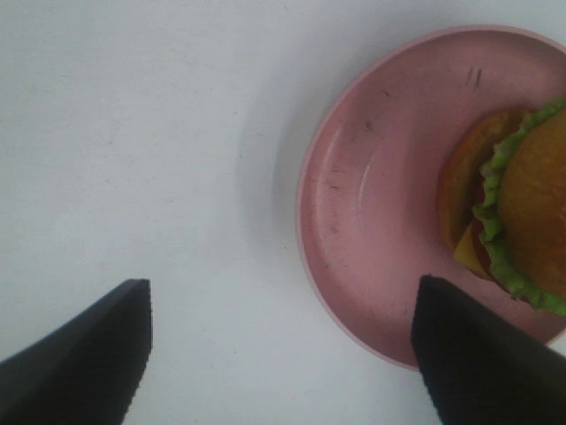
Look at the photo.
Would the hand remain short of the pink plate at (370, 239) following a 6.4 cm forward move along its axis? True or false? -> True
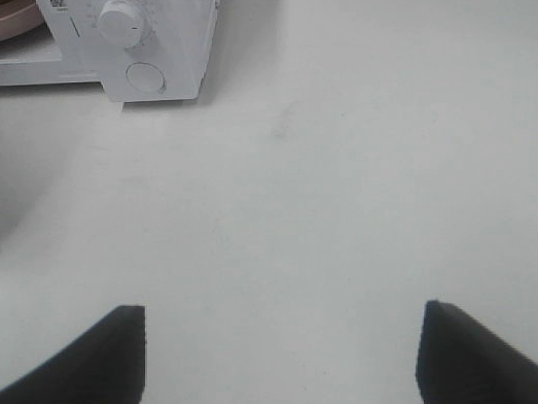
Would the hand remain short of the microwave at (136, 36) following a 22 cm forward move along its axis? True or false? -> True
